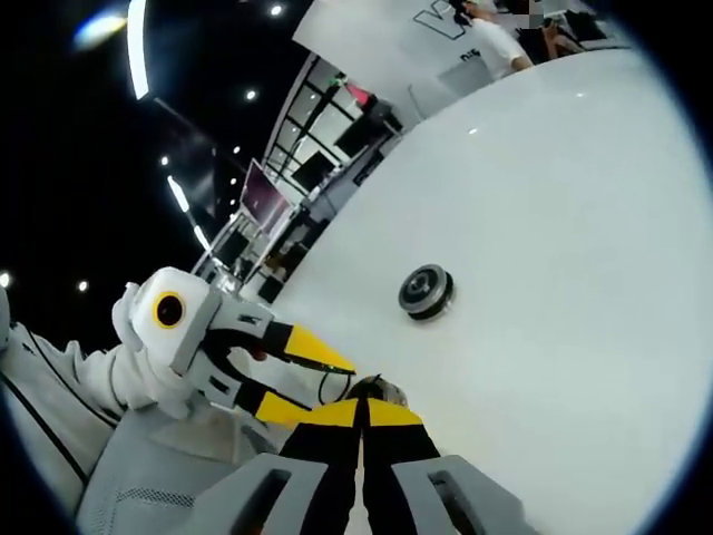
In this picture, how far from the camera is the spot at (242, 407)? Give it in cm. Just the number.
12.9
how far behind the spot at (485, 123), depth-wise, is the spot at (423, 91)? Give it in cm. Just the number.
120.4
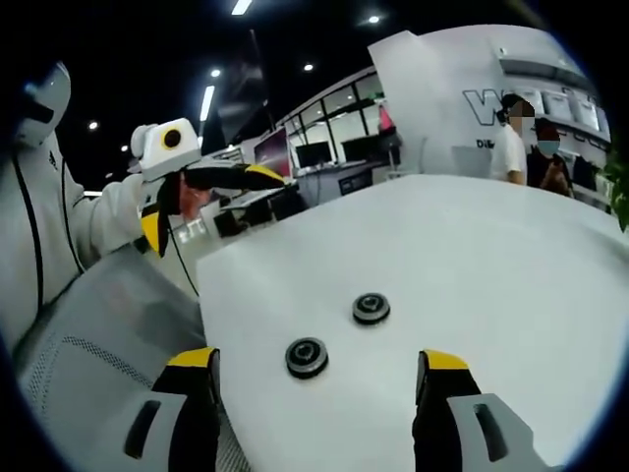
In this picture, how far from the camera is the spot at (303, 124)? Give it in cm. Just the number.
409.7
how far behind the spot at (342, 252), depth-wise, is the spot at (418, 181)? Give it in cm. Just the number.
46.5
